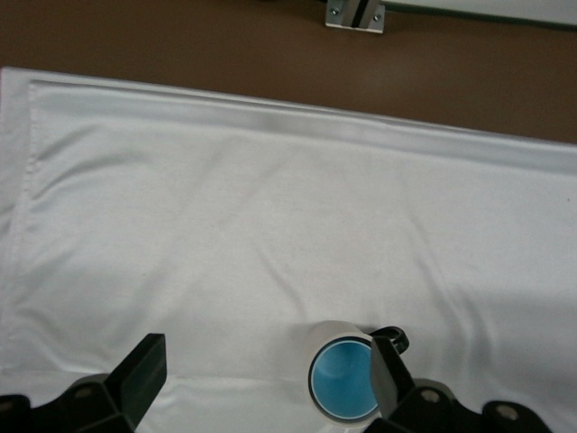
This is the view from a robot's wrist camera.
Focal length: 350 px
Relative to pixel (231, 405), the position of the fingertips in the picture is higher.
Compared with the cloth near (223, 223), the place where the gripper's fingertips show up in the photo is lower.
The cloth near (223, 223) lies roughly 0.29 meters from the fingertips.
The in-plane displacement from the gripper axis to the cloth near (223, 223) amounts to 0.08 meters to the left and 0.03 meters up.
